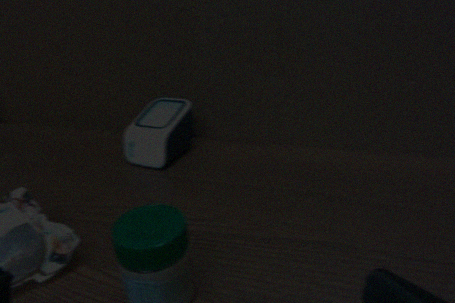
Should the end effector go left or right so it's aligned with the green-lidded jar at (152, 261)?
left

